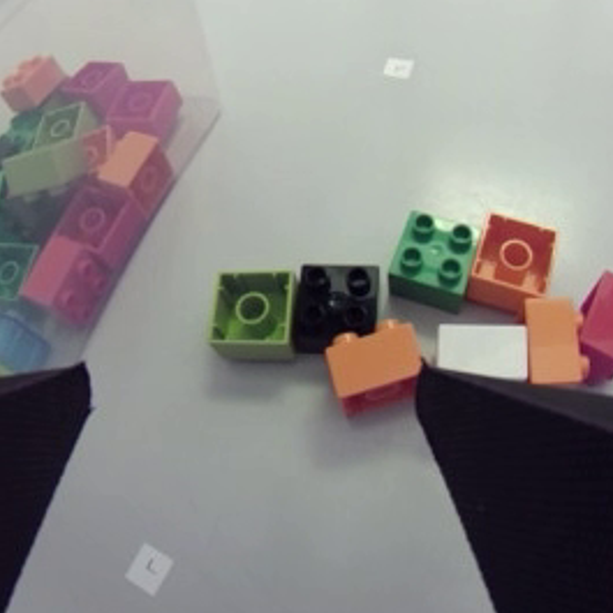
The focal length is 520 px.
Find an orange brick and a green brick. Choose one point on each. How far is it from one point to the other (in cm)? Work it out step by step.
Orange brick: pixel (373, 362), depth ≈ 17.1 cm
Green brick: pixel (424, 274), depth ≈ 19.5 cm
Offset in the image plane ≈ 3.8 cm
Depth offset = 19.5 - 17.1 = 2.4 cm
Total distance = √(offset in the image plane² + depth offset²) = √(3.8² + 2.4²) = 4.5 cm
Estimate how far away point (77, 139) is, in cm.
19.6
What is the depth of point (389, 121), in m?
0.264
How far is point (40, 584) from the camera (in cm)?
18.1
